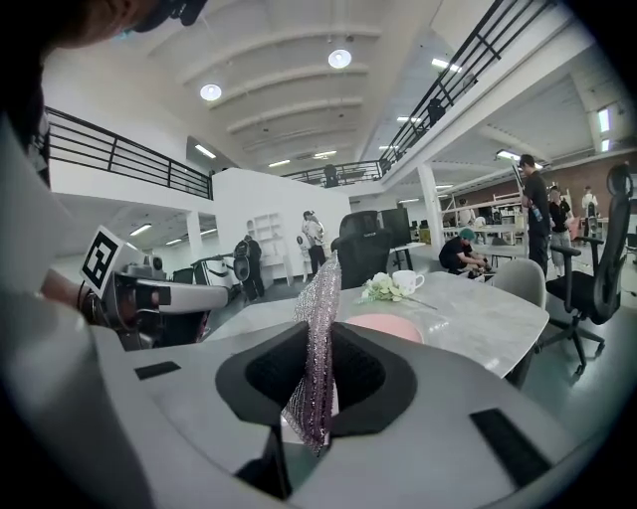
Prompt: Estimate the real-world distance between point (444, 182) and point (392, 195). No need to be exact.
Response: Close to 1.7 m.

Prompt: Is the camera closer to point (299, 225) than to point (392, 195)?
Response: Yes

Prompt: Which is the more faraway one, point (270, 295) or point (204, 219)?
Response: Point (204, 219), by depth.

Prompt: What is the depth value of point (186, 173)? No need to be exact.
Response: 3.0 m.

Prompt: how far away is point (290, 220) from the camera in this shot
No need to be exact.
Response: Close to 3.8 m.

